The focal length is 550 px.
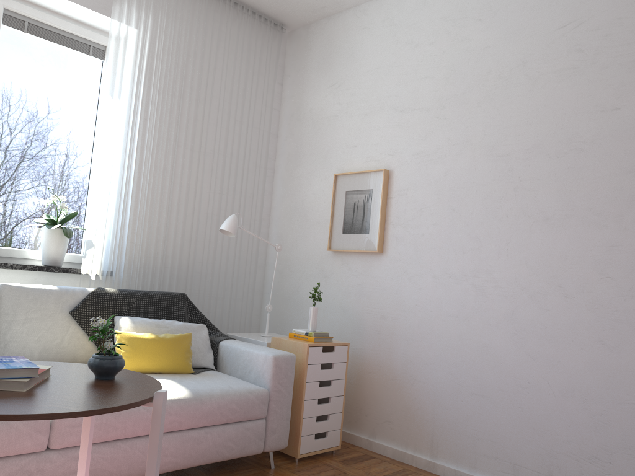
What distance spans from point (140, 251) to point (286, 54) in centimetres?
197

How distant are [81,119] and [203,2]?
44.2 inches

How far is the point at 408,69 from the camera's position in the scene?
3.43 m

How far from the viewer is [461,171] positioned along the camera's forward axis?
310 centimetres

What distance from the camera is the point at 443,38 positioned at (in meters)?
3.28

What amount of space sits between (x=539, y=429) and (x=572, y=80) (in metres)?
1.71

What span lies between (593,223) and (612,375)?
0.70 metres

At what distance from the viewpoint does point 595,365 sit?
2.50m

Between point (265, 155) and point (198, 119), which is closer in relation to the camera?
point (198, 119)

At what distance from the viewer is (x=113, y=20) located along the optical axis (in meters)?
3.24

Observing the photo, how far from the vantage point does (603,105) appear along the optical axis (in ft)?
8.53

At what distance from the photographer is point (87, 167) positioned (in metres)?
3.47

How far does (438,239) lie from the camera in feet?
10.3

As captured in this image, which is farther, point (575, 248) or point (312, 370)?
point (312, 370)

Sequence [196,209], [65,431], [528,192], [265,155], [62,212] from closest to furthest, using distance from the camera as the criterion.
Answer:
[65,431] → [528,192] → [62,212] → [196,209] → [265,155]

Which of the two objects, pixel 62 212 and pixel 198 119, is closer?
pixel 62 212

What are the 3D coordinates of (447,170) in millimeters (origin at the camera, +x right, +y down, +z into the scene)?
(747, -446, 3162)

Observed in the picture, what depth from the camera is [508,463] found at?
8.97ft

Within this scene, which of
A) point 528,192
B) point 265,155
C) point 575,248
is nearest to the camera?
point 575,248

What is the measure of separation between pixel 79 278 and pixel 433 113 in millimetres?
2292

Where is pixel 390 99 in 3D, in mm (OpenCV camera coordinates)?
(466, -947, 3513)

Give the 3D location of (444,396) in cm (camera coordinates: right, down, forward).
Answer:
(70, 82, 302)

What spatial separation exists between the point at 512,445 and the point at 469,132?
1677mm
